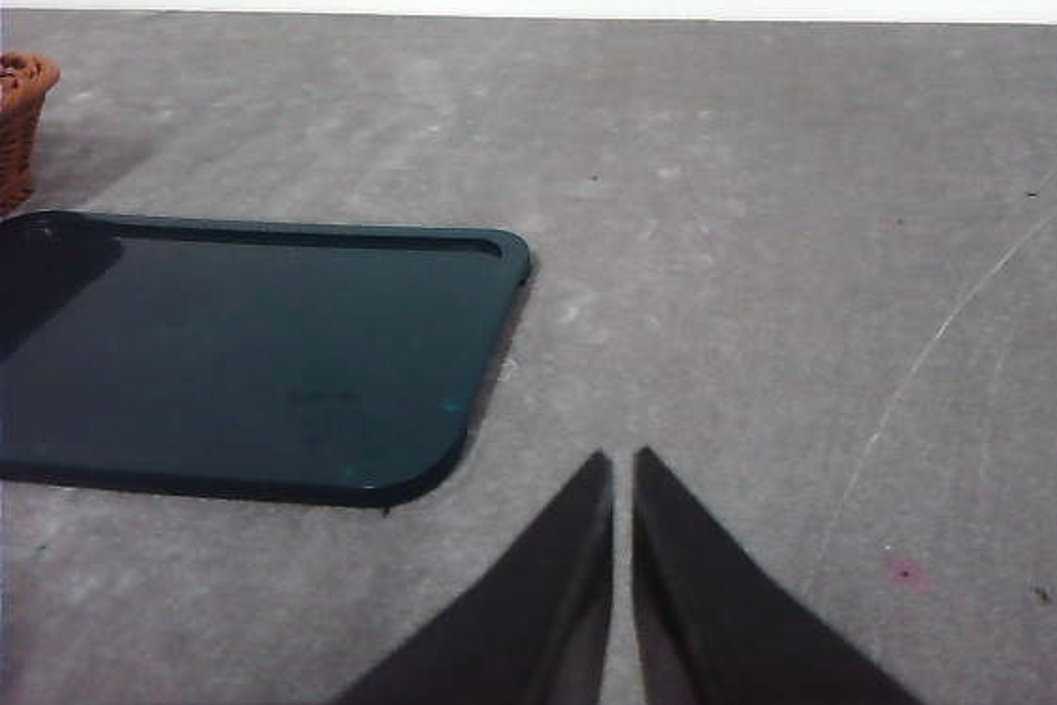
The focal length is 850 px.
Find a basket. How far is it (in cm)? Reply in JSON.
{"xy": [21, 115], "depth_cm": 42.7}
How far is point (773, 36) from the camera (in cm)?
65.8
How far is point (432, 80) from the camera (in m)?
0.594
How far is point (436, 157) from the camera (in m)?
0.490
